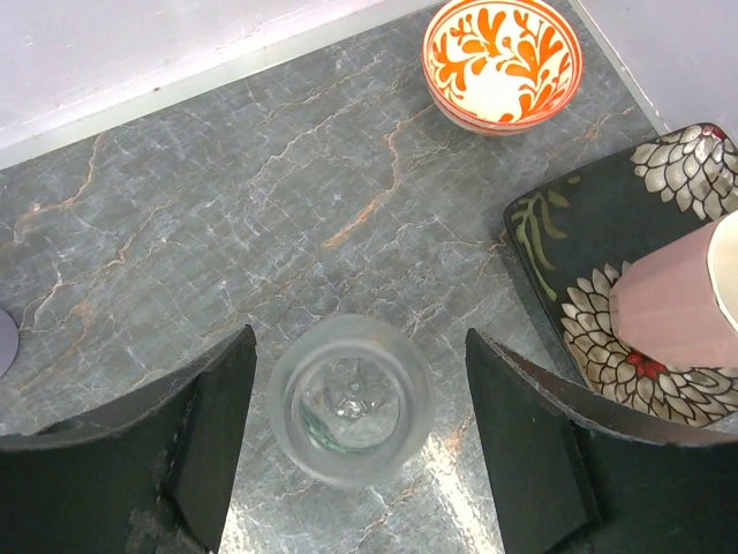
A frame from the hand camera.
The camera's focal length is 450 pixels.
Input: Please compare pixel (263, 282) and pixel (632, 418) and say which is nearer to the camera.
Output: pixel (632, 418)
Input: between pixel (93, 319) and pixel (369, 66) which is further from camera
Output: pixel (369, 66)
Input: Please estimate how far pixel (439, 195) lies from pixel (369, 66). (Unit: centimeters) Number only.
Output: 13.1
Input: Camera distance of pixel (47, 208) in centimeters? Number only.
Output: 34.8
